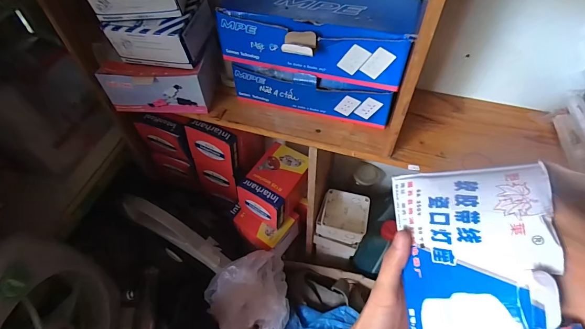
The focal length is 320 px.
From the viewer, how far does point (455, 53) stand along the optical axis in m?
0.565

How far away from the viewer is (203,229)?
775 mm

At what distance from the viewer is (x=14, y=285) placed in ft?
1.687

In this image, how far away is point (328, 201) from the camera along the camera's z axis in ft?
2.763

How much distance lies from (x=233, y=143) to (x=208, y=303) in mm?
395

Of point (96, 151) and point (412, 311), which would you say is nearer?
point (412, 311)

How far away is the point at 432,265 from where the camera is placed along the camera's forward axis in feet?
0.868

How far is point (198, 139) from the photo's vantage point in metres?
0.736

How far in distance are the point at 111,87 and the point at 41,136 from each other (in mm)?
317

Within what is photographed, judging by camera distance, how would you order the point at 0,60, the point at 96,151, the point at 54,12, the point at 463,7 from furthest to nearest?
1. the point at 96,151
2. the point at 0,60
3. the point at 54,12
4. the point at 463,7

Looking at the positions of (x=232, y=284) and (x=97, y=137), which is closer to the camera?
(x=232, y=284)

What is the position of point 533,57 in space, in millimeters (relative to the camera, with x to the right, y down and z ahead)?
(399, -177, 528)

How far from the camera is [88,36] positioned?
59.7 centimetres

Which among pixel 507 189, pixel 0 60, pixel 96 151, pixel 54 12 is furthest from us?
pixel 96 151

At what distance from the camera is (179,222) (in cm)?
73.1

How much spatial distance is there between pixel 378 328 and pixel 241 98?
466 millimetres

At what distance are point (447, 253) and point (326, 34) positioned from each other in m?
0.338

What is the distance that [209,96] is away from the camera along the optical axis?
1.983 feet

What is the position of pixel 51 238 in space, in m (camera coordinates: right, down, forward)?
(-0.480, 0.148, 0.635)

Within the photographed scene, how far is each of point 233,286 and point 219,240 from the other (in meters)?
0.128

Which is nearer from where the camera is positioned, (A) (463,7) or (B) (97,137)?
(A) (463,7)

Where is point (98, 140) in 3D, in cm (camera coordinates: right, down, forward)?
(-54.4, -6.8, 89.3)

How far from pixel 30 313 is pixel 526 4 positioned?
94.8 cm
